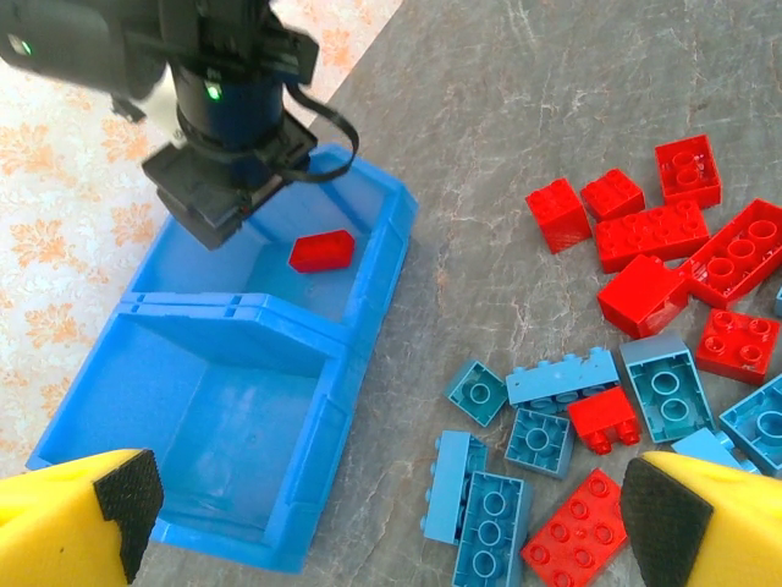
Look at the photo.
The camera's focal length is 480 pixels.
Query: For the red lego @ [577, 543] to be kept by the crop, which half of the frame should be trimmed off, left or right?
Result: left
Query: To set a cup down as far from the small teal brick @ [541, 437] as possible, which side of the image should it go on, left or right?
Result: left
